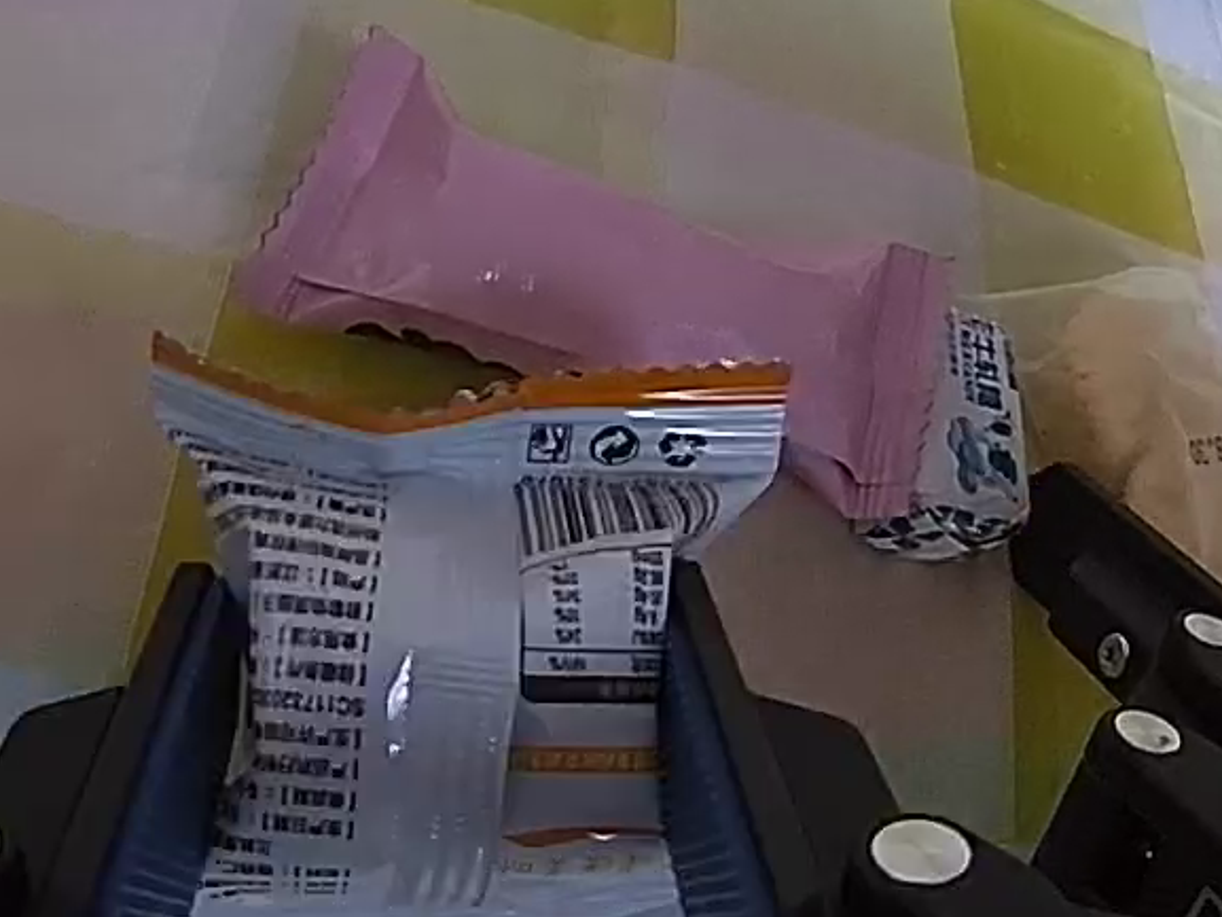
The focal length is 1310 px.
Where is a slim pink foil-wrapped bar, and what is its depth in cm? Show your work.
Location: (428, 225)
Endpoints: (306, 166), (927, 416)
Apparent size = √((927 − 306)² + (416 − 166)²) = 669 px
Real size ≈ 8.4 cm
Depth = focal length × real size / apparent size = 1310 × 8.4 / 669 = 16.4 cm
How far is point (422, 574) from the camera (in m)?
0.106
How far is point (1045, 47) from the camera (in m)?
0.236
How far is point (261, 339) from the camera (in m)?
0.157
